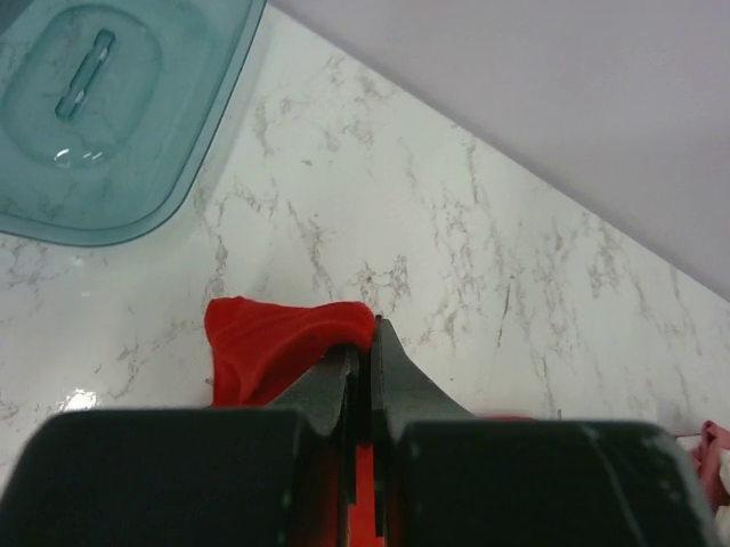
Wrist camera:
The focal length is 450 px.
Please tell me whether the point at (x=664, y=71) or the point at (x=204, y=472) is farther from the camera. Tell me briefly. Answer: The point at (x=664, y=71), it's more distant.
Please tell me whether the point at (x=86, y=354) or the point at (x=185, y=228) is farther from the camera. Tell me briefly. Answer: The point at (x=185, y=228), it's more distant.
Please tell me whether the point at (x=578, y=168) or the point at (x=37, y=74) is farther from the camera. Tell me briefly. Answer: The point at (x=578, y=168), it's more distant.
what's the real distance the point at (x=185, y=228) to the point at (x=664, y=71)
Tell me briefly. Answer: About 20.3 inches.
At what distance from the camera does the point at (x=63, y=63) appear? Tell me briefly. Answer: 15.9 inches, roughly.
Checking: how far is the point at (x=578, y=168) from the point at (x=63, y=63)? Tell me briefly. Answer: Looks like 24.2 inches.
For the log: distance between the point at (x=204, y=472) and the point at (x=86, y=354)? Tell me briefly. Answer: ~15.7 inches
